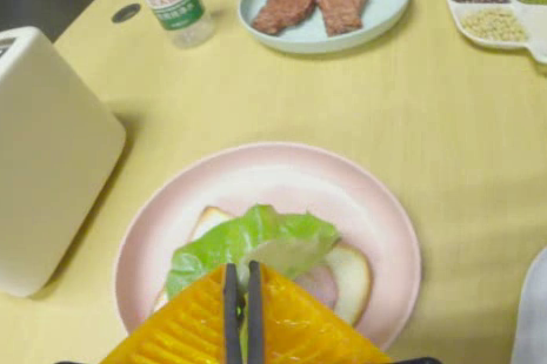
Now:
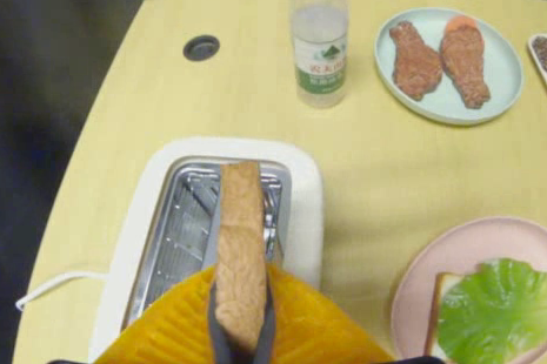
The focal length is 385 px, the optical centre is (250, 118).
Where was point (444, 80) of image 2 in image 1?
[315, 15]
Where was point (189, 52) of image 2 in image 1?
[117, 17]
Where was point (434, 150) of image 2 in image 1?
[281, 84]
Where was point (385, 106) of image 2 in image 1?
[245, 42]
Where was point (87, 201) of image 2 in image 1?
hidden
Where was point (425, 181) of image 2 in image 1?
[249, 110]
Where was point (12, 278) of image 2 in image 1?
out of view
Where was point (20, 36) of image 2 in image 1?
[7, 13]
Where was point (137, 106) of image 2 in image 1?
hidden
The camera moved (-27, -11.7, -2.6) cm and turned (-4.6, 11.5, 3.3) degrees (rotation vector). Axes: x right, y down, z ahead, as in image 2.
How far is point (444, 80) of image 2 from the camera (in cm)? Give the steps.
Same point in image 1: (315, 15)
Lens distortion: too large to triangulate
Depth by eye: about 46.4 cm
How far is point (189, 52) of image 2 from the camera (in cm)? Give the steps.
Same point in image 1: (117, 17)
Lens distortion: too large to triangulate
Depth by eye: about 58.9 cm
